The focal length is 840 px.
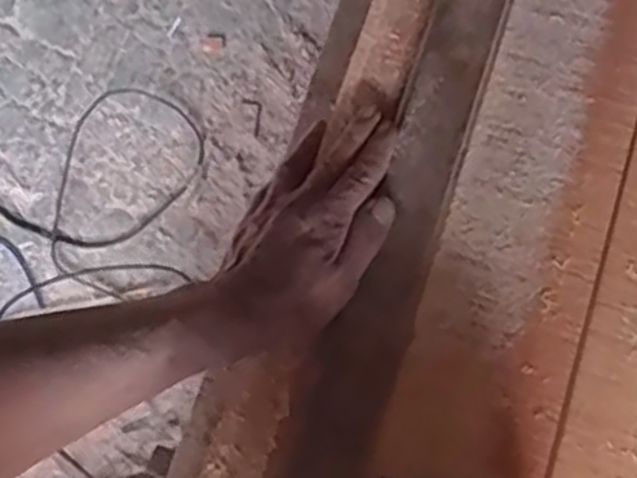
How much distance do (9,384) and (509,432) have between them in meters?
0.291

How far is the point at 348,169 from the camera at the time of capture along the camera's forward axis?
1.751ft

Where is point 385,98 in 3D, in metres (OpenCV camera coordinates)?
(0.046, -0.094, 0.573)

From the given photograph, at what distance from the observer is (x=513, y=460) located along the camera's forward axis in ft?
1.650

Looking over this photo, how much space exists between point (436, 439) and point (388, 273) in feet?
0.346

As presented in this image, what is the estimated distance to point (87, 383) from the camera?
40.8 centimetres

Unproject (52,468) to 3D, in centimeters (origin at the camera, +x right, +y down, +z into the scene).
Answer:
(-39.1, 33.9, 123.5)

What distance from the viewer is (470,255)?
1.778 ft

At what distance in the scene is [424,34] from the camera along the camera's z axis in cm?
58.6

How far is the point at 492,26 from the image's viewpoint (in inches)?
22.75

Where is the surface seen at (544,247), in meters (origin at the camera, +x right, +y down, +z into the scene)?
(0.147, 0.006, 0.544)

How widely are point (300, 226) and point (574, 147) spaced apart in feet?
0.649

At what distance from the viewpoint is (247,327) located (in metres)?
0.475

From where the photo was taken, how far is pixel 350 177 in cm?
52.9

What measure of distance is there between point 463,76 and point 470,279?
13.6 centimetres

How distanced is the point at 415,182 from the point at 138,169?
2.964ft

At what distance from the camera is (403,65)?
58.4 cm
